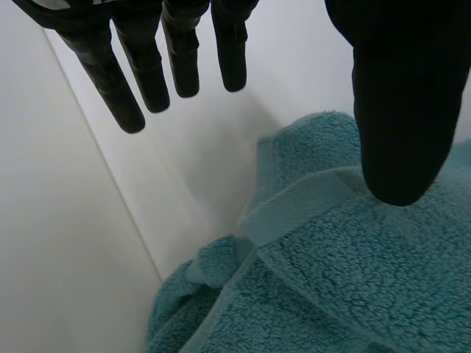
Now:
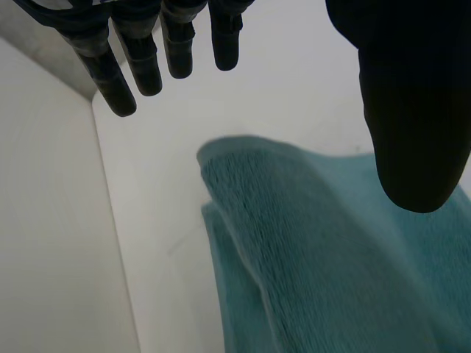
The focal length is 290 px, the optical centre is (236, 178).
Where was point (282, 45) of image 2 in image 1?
out of view
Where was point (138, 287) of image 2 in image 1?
[100, 123]
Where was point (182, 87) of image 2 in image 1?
out of view
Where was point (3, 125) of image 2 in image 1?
out of view
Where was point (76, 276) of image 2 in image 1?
[33, 108]
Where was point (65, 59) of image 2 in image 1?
out of view
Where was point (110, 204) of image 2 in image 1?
[55, 56]
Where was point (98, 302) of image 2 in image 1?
[61, 133]
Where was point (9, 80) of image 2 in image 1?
out of view
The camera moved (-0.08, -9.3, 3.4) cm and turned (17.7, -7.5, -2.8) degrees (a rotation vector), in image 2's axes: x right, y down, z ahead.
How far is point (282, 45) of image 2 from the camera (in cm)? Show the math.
Match in image 1: out of view, so can't triangulate
Depth: about 40.9 cm
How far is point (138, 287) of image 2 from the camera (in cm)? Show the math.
Match in image 1: (100, 123)
Lens distortion: small
Corrected for the turn = (100, 123) rotated by (-17.7, 7.5, 2.8) degrees = (146, 209)
Shift in y = 209 - 287 = -78 px
Pixels from centre = 209 - 178 = 31 px
Depth = (focal length * move down - pixels from centre * move ahead) / shift = (290 * (-9.3) - 31 * 3.4) / (-78) = (-2697 - 105.4) / (-78) = -2802.4 / (-78) = 35.9 cm
